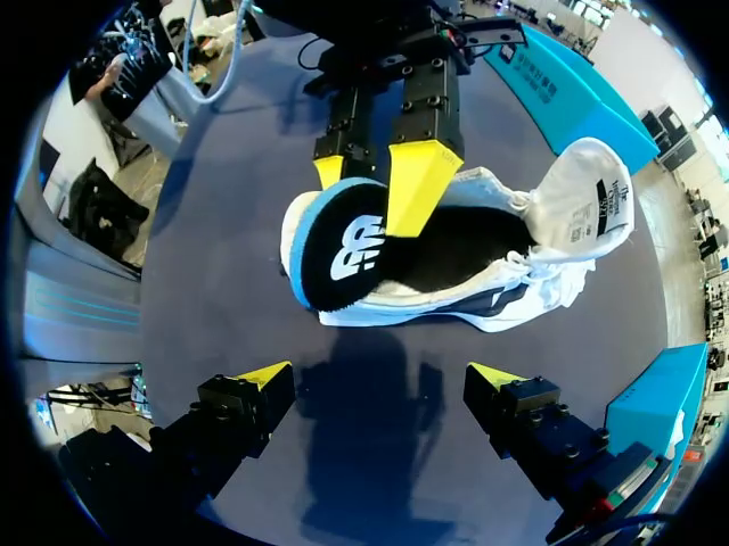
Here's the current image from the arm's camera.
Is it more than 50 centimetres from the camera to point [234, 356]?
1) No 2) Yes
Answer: 1) No
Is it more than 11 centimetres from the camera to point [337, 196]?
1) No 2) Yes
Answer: 1) No
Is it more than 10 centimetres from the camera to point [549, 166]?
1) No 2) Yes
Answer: 2) Yes
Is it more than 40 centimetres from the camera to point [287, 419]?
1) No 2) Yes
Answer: 1) No
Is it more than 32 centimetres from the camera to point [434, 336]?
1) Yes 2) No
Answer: 2) No
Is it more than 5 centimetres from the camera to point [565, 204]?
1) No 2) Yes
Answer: 2) Yes
